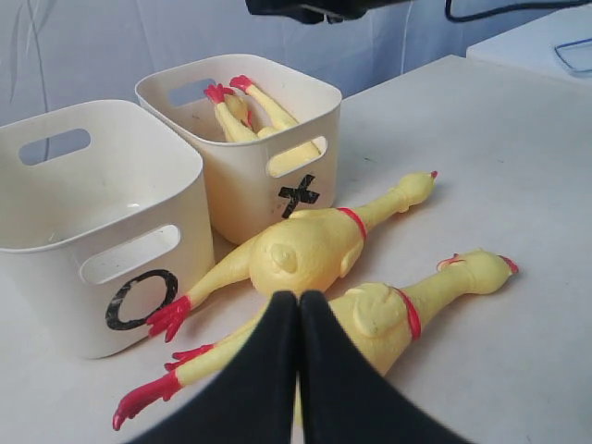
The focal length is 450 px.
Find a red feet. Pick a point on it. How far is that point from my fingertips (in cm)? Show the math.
Where the fingertips would meet: at (301, 322), depth ≈ 12.0 cm
Red feet: at (169, 318), depth ≈ 40.5 cm
Forward = object depth − fingertip depth = 40.5 − 12.0 = 28.5 cm
Right of the fingertips ≈ -11.3 cm
Down from the fingertips ≈ 7.2 cm
Total distance = √(forward² + right² + down²) = √(28.5² + (-11.3)² + 7.2²) = 31.5 cm
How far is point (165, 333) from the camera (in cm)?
42.7
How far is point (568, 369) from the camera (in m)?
0.375
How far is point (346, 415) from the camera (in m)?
0.065
